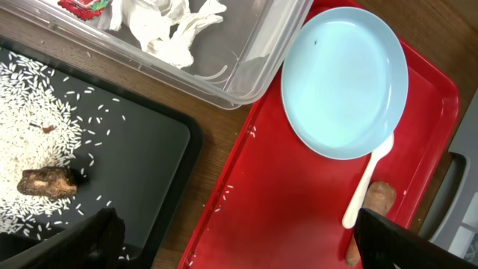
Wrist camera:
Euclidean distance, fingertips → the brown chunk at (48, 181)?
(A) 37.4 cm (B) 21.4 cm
(B)

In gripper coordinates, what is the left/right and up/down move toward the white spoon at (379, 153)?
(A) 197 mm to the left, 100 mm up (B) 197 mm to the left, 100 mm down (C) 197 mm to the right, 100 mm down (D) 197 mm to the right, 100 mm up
(C)

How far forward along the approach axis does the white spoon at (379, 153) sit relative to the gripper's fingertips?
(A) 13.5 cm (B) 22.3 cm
(B)

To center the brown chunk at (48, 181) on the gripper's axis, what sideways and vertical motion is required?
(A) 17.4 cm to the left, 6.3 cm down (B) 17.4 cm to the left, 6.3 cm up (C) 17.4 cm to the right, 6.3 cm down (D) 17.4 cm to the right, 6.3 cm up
(A)

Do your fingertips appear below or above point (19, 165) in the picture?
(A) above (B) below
(B)

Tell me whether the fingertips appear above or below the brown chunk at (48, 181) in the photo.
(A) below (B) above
(A)

